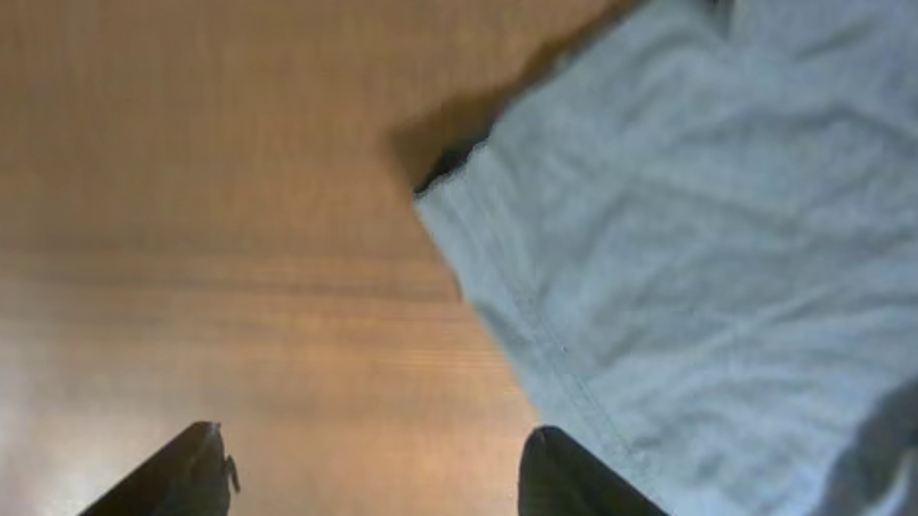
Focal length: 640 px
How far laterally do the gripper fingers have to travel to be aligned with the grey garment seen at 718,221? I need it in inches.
6.3 inches to the right

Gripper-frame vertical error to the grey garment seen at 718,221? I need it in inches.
2.0 inches down

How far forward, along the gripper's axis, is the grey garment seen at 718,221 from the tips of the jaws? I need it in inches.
7.8 inches

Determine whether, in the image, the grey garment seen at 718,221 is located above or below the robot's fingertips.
above

